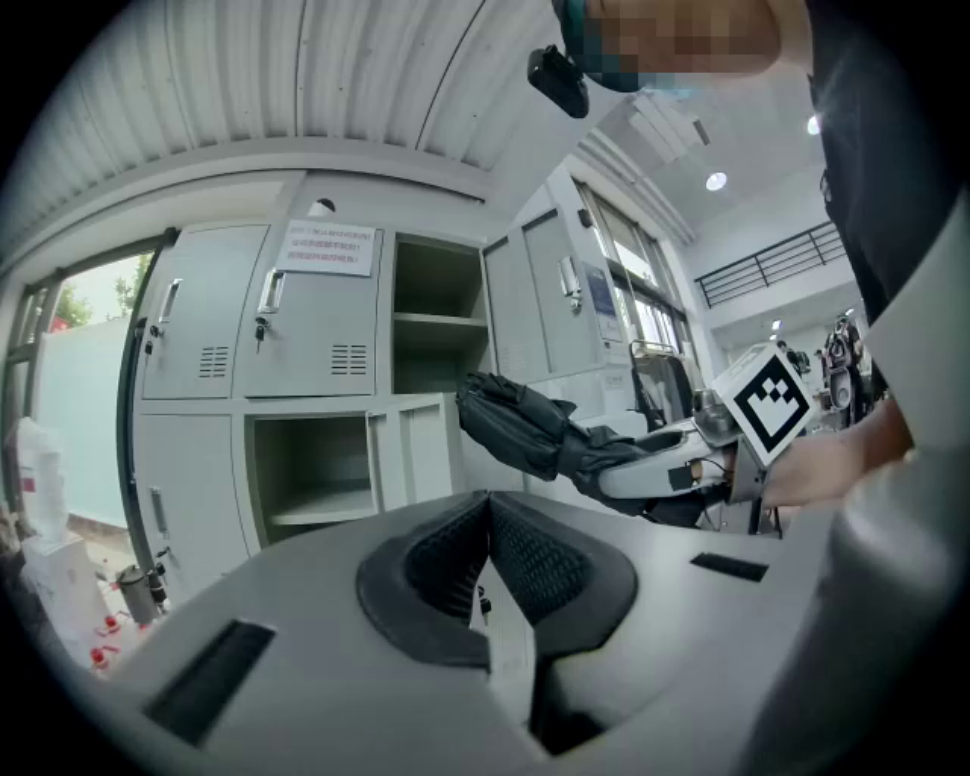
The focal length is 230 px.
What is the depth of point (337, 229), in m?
0.430
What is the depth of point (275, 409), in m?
0.341
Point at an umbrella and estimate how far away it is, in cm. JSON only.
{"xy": [526, 429], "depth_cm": 23.9}
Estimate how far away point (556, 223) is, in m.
0.476
